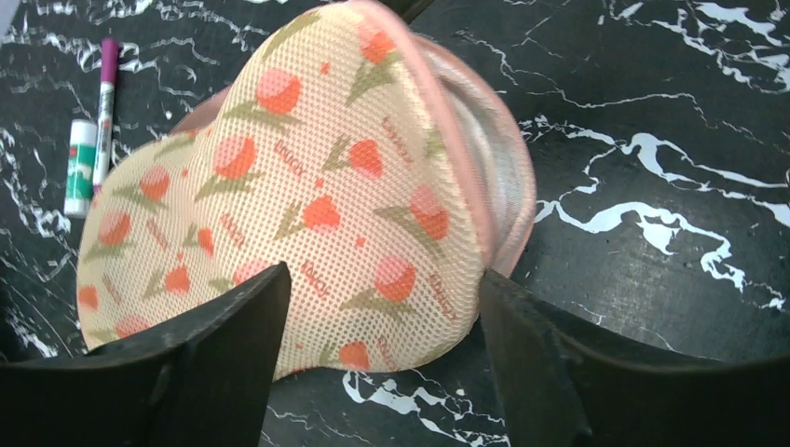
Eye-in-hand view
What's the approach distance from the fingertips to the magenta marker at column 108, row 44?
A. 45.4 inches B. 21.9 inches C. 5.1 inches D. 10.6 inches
D

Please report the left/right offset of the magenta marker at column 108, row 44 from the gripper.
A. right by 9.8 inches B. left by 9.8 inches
B

